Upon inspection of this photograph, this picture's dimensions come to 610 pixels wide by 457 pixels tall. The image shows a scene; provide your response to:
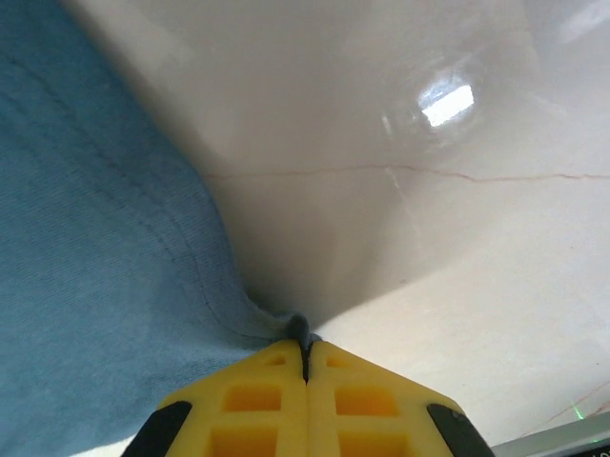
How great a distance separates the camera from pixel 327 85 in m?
0.065

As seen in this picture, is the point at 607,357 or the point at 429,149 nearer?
the point at 429,149

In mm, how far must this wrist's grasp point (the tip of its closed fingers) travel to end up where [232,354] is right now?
20

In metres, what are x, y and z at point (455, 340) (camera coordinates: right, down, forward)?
(0.045, 0.033, 0.110)

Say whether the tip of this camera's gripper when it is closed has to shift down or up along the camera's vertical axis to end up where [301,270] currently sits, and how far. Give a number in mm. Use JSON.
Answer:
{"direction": "up", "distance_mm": 23}

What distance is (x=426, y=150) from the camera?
0.241ft

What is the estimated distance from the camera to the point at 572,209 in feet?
0.274

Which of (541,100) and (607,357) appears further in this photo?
(607,357)

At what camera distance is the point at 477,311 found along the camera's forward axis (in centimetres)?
10.2

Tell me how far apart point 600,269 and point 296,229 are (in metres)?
0.079

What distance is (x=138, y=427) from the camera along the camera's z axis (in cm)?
11.9

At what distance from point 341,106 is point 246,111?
0.68 inches

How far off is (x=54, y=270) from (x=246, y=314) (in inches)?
1.67

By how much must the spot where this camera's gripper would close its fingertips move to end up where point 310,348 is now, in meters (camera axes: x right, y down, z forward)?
(0.000, -0.006, -0.008)

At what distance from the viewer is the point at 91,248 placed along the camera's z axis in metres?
0.077

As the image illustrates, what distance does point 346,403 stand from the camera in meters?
0.072

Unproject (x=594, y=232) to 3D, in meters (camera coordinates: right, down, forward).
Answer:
(0.069, 0.001, 0.088)

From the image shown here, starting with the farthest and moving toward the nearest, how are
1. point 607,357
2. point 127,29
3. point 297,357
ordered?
1. point 607,357
2. point 297,357
3. point 127,29

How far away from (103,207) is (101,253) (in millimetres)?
12

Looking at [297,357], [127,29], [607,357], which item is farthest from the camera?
[607,357]

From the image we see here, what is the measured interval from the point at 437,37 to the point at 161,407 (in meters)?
0.077

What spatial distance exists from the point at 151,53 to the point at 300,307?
6.7cm

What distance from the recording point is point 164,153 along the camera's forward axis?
69mm

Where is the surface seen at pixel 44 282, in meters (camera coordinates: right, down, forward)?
(-0.057, 0.012, 0.081)

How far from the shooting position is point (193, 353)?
9.6 cm

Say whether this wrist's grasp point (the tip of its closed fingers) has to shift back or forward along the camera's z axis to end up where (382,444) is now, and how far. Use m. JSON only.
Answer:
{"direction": "back", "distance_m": 0.035}

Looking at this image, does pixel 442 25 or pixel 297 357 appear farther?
pixel 297 357
